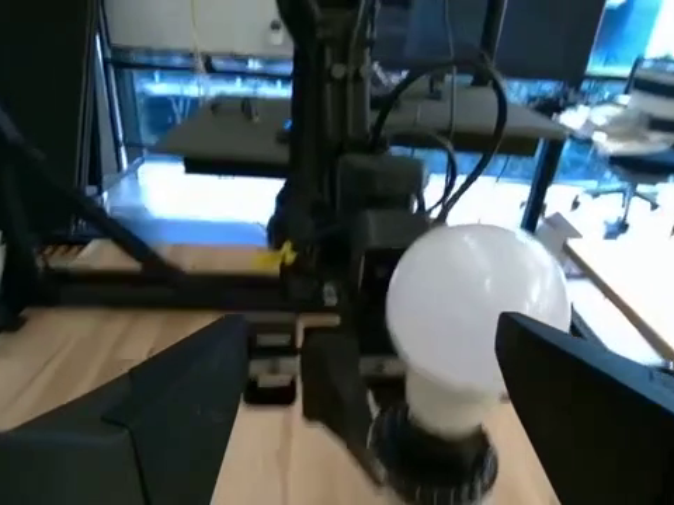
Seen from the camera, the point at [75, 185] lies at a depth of fifty-three centimetres.
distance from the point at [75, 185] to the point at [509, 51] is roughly two hundred ninety-four centimetres
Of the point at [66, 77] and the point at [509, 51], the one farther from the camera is the point at [509, 51].
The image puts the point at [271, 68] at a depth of two hundred fifty-seven centimetres.
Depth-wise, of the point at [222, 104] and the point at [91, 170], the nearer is the point at [222, 104].
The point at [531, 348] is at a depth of nine centimetres.
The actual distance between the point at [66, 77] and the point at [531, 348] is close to two hundred seventy centimetres.
